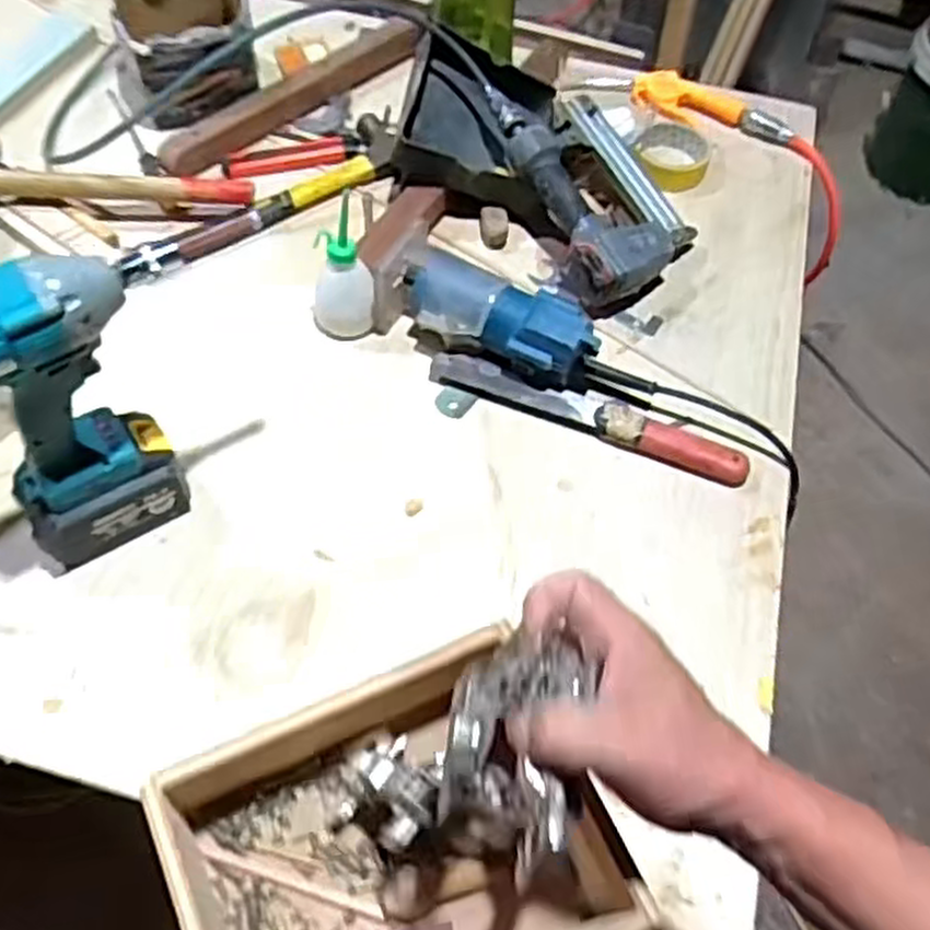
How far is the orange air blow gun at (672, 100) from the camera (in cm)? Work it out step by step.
Edge pixels: (596, 78), (786, 145)
Real size ≈ 25.8 cm
Size in the image = √((786 - 596)² + (145 - 78)²) = 201 px
Focal length ≈ 860 px
Depth = focal length · real size / size in the image = 860 · 25.8 / 201 = 110.4 cm
